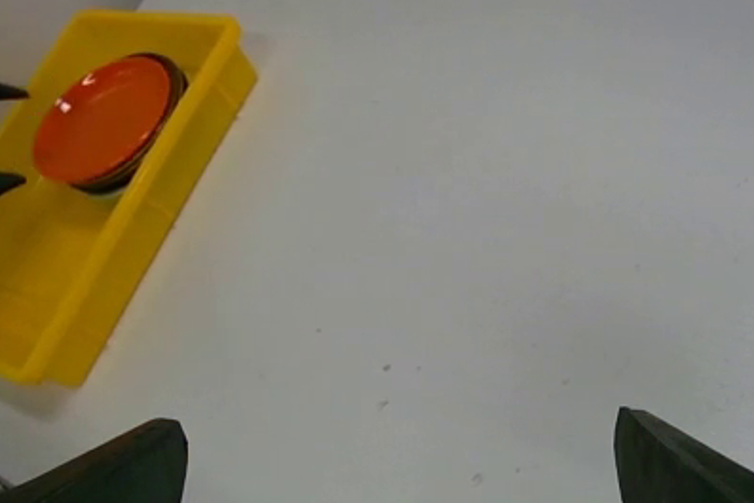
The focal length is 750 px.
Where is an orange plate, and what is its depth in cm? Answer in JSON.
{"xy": [111, 111], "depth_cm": 70.6}
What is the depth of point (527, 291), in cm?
51.3
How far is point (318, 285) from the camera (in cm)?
58.4
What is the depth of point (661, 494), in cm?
12.1
